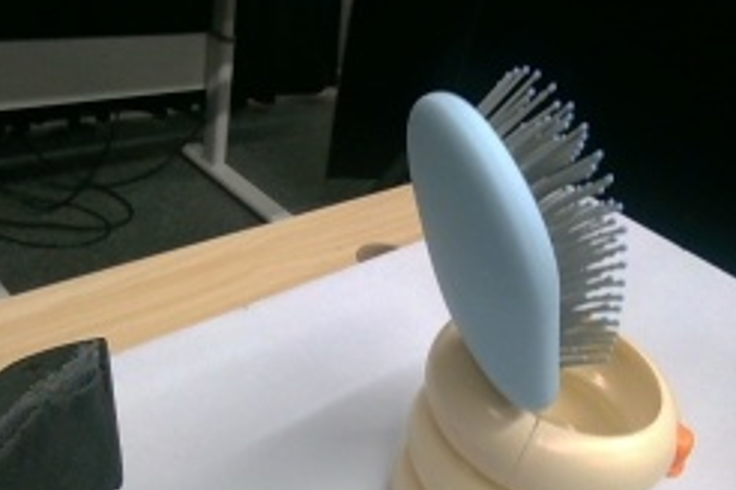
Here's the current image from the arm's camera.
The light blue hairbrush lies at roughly 15 centimetres from the camera.
